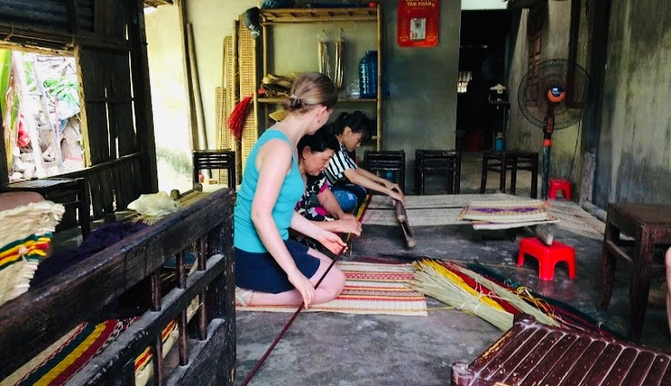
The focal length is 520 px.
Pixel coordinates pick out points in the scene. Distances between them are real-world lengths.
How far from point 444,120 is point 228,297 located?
257 inches

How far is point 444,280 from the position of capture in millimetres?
3471

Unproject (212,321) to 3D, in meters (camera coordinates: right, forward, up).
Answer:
(-0.42, 1.77, -0.44)

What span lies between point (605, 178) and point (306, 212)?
3.95 meters

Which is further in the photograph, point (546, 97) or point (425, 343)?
point (546, 97)

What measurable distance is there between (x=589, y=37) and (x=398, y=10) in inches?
100

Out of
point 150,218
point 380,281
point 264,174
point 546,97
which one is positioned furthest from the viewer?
point 546,97

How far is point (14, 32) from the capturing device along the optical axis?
449 centimetres

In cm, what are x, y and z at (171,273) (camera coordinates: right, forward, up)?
(-81, 256, -40)

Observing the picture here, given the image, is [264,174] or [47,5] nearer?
[264,174]

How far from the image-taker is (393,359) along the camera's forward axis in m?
2.67

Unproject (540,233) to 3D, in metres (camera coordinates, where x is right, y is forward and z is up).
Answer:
(1.55, 3.95, -0.31)

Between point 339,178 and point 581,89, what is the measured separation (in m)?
3.51

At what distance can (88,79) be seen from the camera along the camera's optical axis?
5648mm

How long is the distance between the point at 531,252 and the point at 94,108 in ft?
15.6

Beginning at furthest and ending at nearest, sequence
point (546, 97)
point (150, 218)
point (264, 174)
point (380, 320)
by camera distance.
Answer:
point (546, 97) > point (150, 218) > point (380, 320) > point (264, 174)

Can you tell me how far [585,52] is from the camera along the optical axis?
718 centimetres

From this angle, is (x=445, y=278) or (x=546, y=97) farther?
(x=546, y=97)

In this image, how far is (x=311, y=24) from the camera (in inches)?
308

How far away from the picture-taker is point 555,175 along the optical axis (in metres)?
8.62

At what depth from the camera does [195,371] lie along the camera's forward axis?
5.08 ft

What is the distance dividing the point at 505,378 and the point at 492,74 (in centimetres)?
1410

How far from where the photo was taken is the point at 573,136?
7.79 metres
